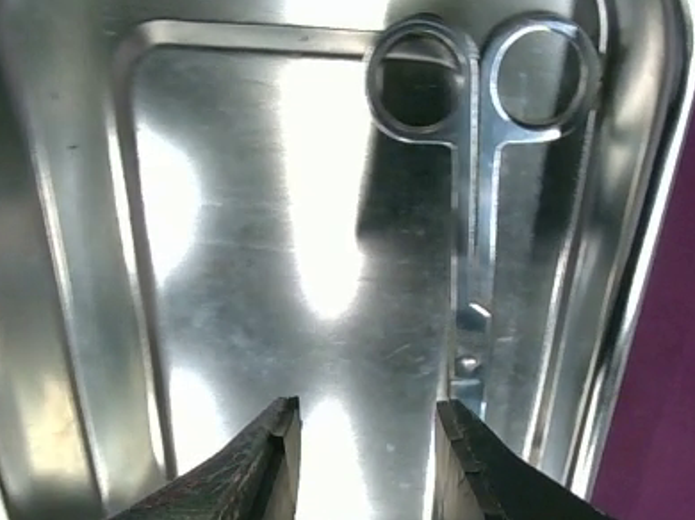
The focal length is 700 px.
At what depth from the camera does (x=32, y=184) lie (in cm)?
19.3

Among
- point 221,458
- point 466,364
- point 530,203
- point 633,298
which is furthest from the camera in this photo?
point 466,364

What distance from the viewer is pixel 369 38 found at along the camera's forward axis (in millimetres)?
167

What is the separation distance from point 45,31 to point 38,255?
2.32 inches

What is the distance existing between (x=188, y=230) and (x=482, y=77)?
88mm

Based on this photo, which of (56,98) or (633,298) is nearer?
(633,298)

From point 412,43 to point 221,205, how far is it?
0.07m

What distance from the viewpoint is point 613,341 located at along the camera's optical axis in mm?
147

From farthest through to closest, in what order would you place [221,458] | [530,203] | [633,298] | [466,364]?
[466,364] > [530,203] > [633,298] > [221,458]

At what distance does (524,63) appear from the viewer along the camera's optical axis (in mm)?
163

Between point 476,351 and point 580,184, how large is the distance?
55 mm

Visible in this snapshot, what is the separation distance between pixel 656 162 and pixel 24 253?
0.16m

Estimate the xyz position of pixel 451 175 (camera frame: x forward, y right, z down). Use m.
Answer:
(0.177, 0.026, -0.021)

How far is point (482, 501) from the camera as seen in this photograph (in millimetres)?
88

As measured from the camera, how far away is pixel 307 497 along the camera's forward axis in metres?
0.23

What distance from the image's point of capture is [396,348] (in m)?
0.20

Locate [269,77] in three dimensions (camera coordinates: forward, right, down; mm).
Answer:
(175, -19, -44)

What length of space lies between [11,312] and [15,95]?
0.183 ft

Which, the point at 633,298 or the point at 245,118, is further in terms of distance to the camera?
the point at 245,118

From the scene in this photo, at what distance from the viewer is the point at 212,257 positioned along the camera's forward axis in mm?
199

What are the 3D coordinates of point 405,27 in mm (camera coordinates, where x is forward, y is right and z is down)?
(164, 14, -53)

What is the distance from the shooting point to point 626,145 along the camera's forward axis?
15.8 cm
